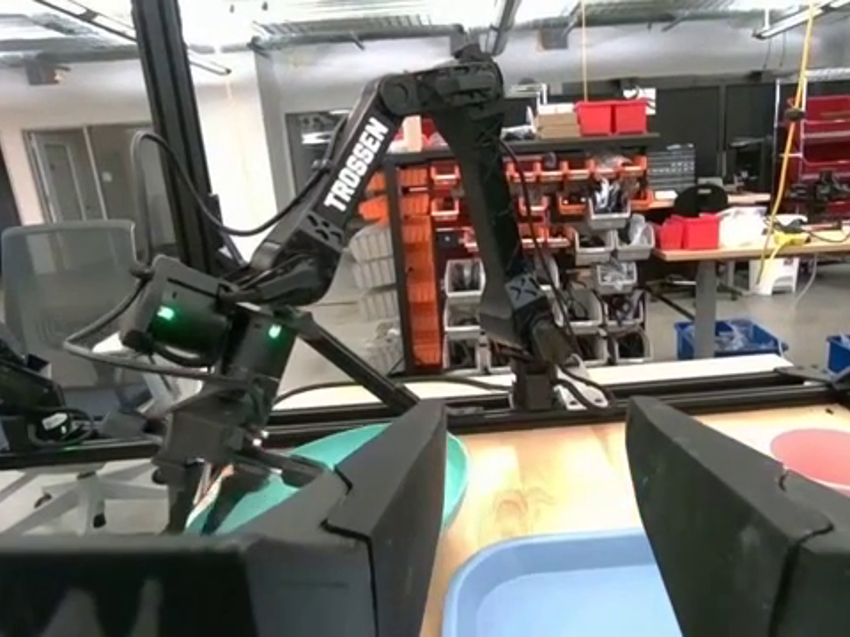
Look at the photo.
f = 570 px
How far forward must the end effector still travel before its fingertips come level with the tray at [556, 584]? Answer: about 23.2cm
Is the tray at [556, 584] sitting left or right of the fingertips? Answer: right
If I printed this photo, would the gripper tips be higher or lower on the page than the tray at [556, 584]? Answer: higher
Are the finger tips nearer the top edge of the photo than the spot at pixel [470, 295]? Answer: no
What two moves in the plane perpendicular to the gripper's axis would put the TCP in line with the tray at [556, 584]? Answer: right by 4.5cm, then down by 27.7cm
